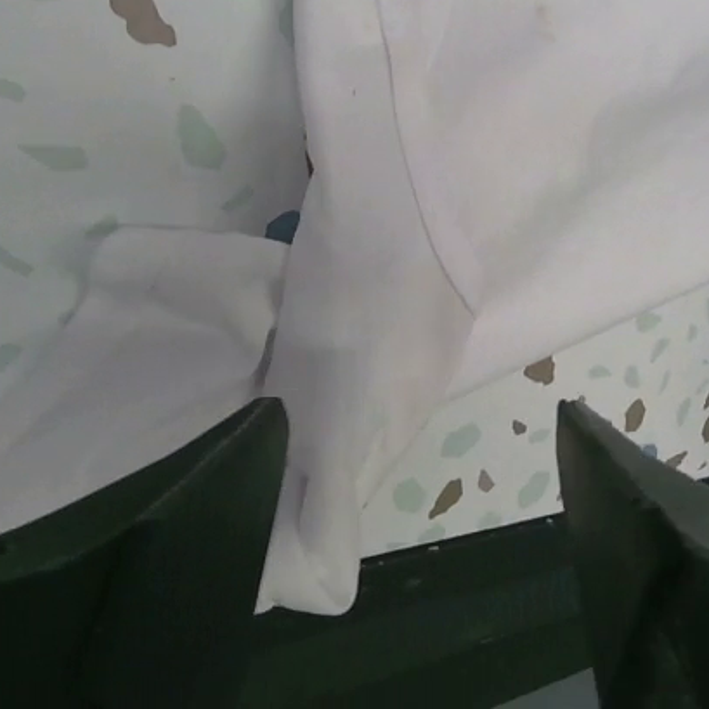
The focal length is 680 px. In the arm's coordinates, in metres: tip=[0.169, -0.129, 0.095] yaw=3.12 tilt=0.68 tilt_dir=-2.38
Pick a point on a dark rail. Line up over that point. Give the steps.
Dark rail: at (472, 591)
Going straight down, the gripper lands at: (293, 284)
Gap right in the image ≈ 0.073 m
Gap up in the image ≈ -0.167 m
Image right, in the arm's axes = (cos(yaw), sin(yaw)) = (cos(3.12), sin(3.12)) = (-1.000, 0.022)
Image up, in the arm's axes = (-sin(yaw), cos(yaw)) = (-0.022, -1.000)
Move = gap right × image right + gap up × image up = 0.073 × (-1.000, 0.022) + (-0.167) × (-0.022, -1.000) = (-0.069, 0.169) m
New position = tip + move = (0.169, -0.129) + (-0.069, 0.169) = (0.100, 0.040) m
Length of the move = √((-0.069)² + 0.169²) = 0.183 m
Lined up to begin with (within 0.02 m)? 0.183 ≥ 0.02, so no
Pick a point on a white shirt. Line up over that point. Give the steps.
White shirt: at (619, 104)
Going straight down, the gripper lands at: (293, 284)
Gap right in the image ≈ 0.137 m
Gap up in the image ≈ 0.051 m
Image right, in the arm's axes = (cos(yaw), sin(yaw)) = (cos(3.12), sin(3.12)) = (-1.000, 0.022)
Image up, in the arm's axes = (-sin(yaw), cos(yaw)) = (-0.022, -1.000)
Move = gap right × image right + gap up × image up = 0.137 × (-1.000, 0.022) + 0.051 × (-0.022, -1.000) = (-0.138, -0.048) m
New position = tip + move = (0.169, -0.129) + (-0.138, -0.048) = (0.031, -0.177) m
Length of the move = √((-0.138)² + (-0.048)²) = 0.146 m
Lined up to begin with (within 0.02 m)? 0.146 ≥ 0.02, so no
